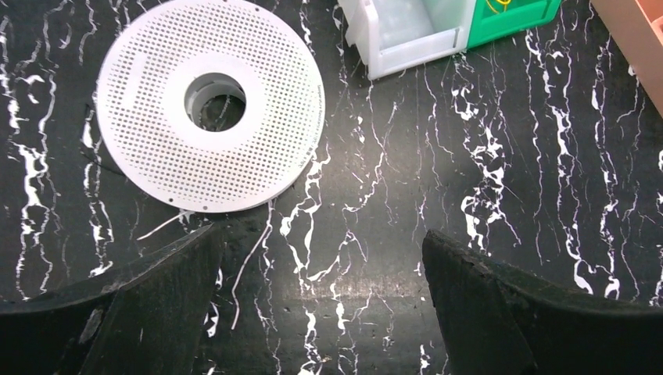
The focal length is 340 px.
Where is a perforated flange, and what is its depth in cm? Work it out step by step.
Pixel: (217, 41)
Edges: (97, 106), (324, 106)
Span in the image = 324 - 97 = 227 px
True span: about 19.8 cm
Depth = focal length * true span / span in the image = 340 * 19.8 / 227 = 29.7 cm
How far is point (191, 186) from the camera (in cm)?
29.4
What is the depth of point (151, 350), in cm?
8.9
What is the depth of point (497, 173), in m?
0.410
